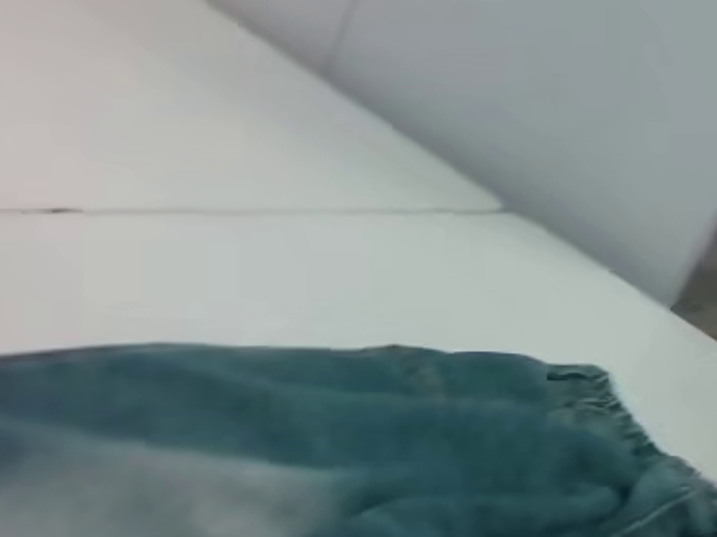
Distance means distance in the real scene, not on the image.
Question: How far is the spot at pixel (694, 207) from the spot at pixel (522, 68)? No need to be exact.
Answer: ~19 centimetres

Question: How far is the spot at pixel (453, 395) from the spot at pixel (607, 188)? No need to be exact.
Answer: ~49 centimetres

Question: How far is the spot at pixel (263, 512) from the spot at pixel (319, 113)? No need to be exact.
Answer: ~62 centimetres

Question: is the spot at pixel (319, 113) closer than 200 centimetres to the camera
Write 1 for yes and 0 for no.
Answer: 1

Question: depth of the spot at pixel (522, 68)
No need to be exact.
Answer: ~102 centimetres

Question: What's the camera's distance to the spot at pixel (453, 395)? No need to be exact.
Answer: ~54 centimetres

